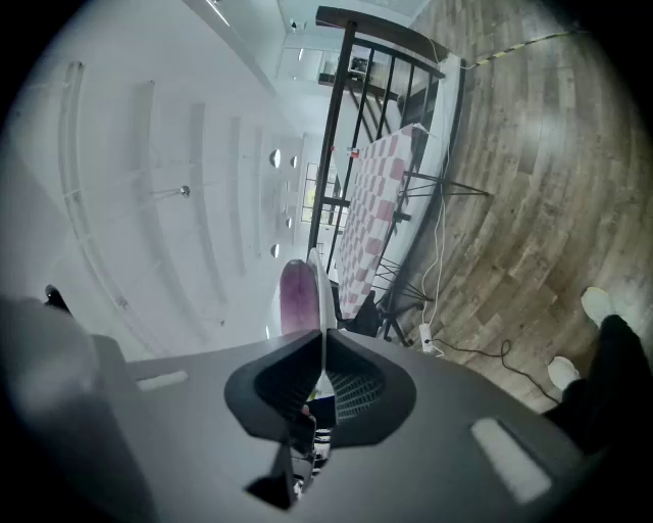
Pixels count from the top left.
Operator: how far away is the spot at pixel (447, 203) from the camera in this shot
Roughly is fine.
Robot: 1.1 m
Operator: Need depth of the spot at pixel (363, 214) from the camera. Roughly is fine.
Robot: 0.9 m
Operator: Estimate the distance from the camera to the spot at pixel (406, 203). Roughly is fine.
Robot: 1.5 m
Operator: The spot at pixel (189, 288) or the spot at pixel (439, 290), which one's closer?
Robot: the spot at pixel (439, 290)
Operator: Does the spot at pixel (236, 130) appear closer to the camera than the spot at pixel (368, 128) in this picture? (Y/N)
Robot: N
Operator: Can you estimate how far the spot at pixel (406, 203) is from the spot at pixel (189, 288)? Roughly is fine.
Robot: 4.6 m
Operator: How far apart, point to point, are the spot at pixel (368, 128) and the spot at pixel (236, 130)? Roughly is fine.
Robot: 3.8 m
